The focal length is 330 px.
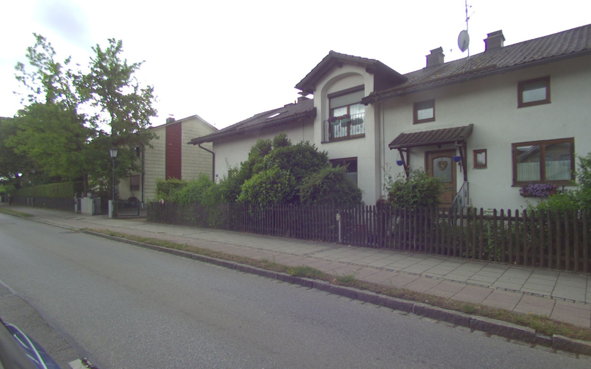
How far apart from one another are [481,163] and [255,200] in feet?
24.5

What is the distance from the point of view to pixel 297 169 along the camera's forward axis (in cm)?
1173

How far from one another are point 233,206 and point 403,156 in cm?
653

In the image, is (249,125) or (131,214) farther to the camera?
(131,214)

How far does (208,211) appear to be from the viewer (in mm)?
12946

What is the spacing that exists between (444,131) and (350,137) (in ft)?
12.8

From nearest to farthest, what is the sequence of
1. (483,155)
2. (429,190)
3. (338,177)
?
(429,190) → (338,177) → (483,155)

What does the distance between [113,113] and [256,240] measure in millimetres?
23446

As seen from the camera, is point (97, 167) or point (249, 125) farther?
point (97, 167)

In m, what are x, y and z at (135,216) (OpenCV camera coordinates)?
(-10.85, 2.12, 22.23)

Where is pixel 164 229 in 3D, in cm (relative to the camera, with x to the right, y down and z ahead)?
(-539, 179, 1352)

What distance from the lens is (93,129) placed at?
974 inches

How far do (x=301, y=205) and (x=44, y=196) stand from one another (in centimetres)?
3350

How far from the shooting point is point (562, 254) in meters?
5.59

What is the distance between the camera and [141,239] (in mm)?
10112

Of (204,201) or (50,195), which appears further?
(50,195)

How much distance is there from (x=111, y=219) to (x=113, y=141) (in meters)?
8.64

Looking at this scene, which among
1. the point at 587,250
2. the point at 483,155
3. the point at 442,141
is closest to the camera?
the point at 587,250

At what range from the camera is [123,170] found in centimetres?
2538

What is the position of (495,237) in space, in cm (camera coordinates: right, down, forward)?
(389, 100, 639)

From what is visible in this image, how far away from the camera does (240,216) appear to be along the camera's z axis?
11526mm

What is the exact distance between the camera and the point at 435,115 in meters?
11.4

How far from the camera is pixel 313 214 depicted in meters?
9.30
